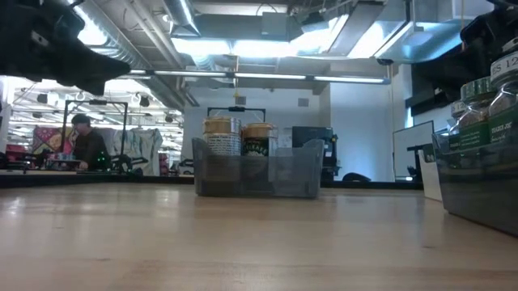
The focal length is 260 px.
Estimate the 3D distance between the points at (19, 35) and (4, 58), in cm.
9.7
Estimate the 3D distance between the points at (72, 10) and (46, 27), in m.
0.045
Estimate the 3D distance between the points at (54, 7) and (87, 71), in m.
0.098
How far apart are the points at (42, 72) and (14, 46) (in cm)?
7.2
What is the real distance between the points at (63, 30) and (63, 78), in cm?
6.9
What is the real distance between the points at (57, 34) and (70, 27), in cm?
2.5
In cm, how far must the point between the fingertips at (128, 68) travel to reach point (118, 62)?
1.5
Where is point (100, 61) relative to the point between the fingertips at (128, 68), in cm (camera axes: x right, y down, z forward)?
-3.1, -0.4, -1.8
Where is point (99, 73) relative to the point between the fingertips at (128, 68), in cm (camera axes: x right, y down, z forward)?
-3.3, 1.3, -1.8
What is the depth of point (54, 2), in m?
0.369
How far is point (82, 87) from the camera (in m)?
0.440
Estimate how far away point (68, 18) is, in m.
0.387
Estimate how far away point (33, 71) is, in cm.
36.8
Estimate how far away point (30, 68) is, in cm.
36.4
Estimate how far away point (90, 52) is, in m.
0.373
